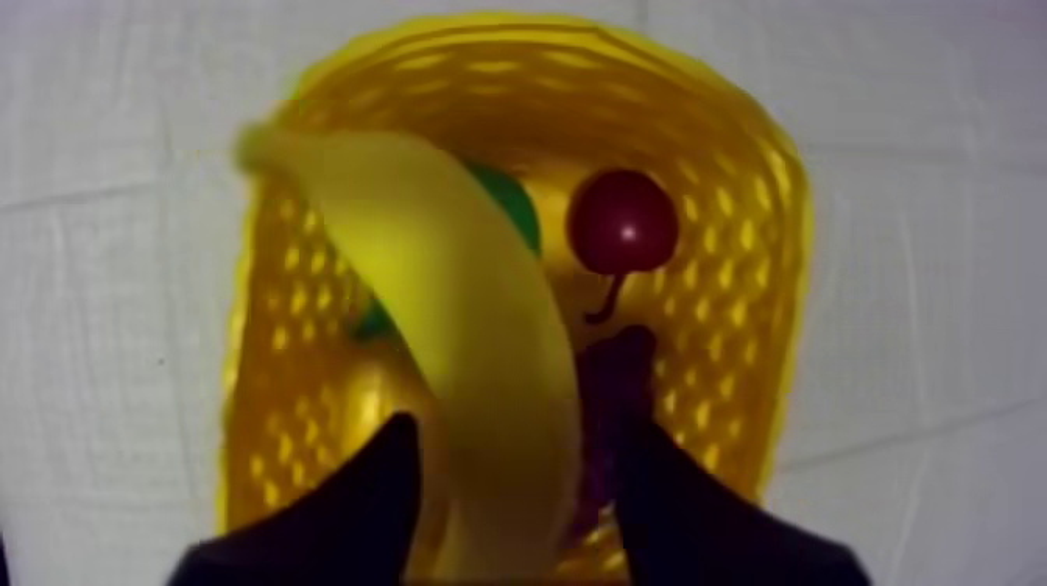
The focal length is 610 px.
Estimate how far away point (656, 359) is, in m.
0.26
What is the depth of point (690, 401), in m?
0.24
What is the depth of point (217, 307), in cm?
25.2
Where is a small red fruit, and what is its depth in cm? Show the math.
Location: (623, 220)
Endpoints: (575, 253), (678, 230)
Span in pixels = sqrt((678 - 575)**2 + (253 - 230)**2) = 106 px
True span ~ 4.3 cm
Distance = focal length * true span / span in pixels = 610 * 4.3 / 106 = 24.7 cm
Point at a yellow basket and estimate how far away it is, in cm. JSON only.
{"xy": [748, 147], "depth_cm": 19.6}
